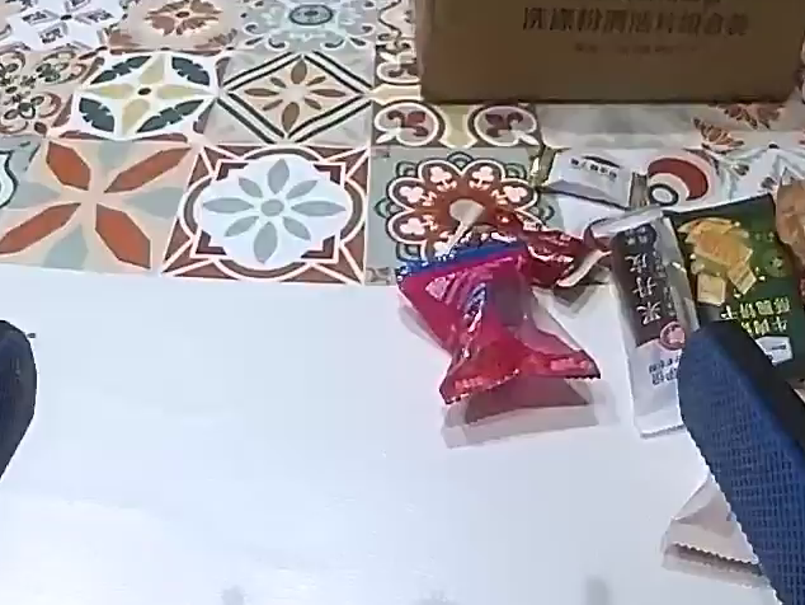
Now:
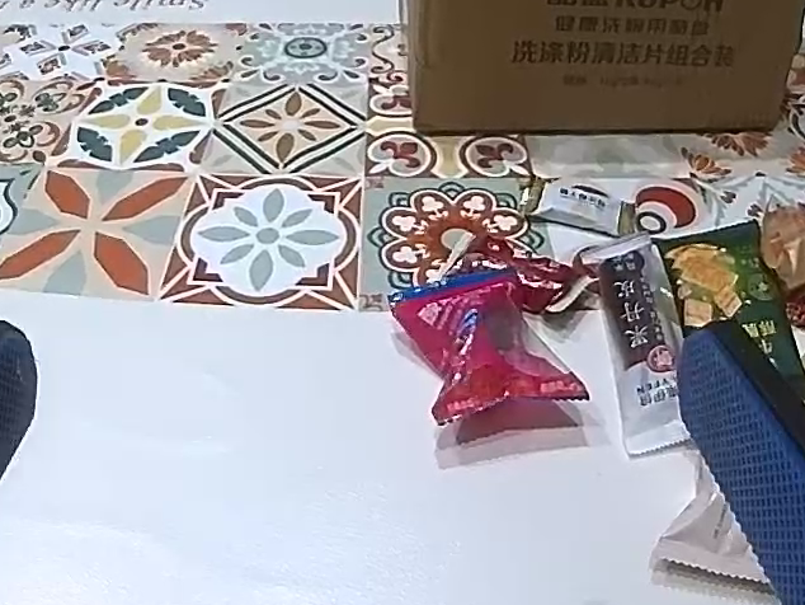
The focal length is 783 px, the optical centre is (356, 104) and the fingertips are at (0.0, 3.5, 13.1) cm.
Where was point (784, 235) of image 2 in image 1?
[798, 210]
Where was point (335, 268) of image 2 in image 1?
[341, 241]
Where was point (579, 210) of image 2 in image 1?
[590, 181]
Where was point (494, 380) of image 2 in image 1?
[503, 357]
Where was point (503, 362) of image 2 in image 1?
[512, 338]
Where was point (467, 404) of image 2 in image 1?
[476, 382]
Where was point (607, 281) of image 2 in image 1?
[619, 255]
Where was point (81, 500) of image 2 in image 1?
[83, 478]
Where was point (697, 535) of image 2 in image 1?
[708, 520]
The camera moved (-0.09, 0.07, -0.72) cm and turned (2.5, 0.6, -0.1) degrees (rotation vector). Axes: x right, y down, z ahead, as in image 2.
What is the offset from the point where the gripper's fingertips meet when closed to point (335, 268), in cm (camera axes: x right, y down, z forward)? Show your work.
Match in image 1: (341, 241)
Lens distortion: small
With the camera's turn undone = (341, 241) rotated by (-2.5, -0.6, 0.1) degrees = (332, 277)
Disparity in y = 277 - 268 = 9 px, too small to triangulate
Depth by eye ≈ 35.6 cm
Right of the camera ≈ -1.0 cm
Down from the camera ≈ 7.6 cm
Offset = (right, down, depth) - fingertips = (-1.0, 7.6, 35.6) - (0.0, 3.5, 13.1) = (-1.0, 4.1, 22.5) cm
Would the fingertips close on that exact spot? no
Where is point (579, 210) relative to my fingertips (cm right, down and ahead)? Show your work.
Match in image 1: (590, 181)
Lens distortion: small
With the camera's turn undone = (590, 181) rotated by (-2.5, -0.6, 0.1) degrees = (582, 216)
Disparity in y = 216 - 210 = 6 px, too small to triangulate
Depth by eye ≈ 37.4 cm
Right of the camera ≈ 11.0 cm
Down from the camera ≈ 5.2 cm
Offset = (right, down, depth) - fingertips = (11.0, 5.2, 37.4) - (0.0, 3.5, 13.1) = (11.0, 1.7, 24.3) cm
Would the fingertips close on that exact spot? no
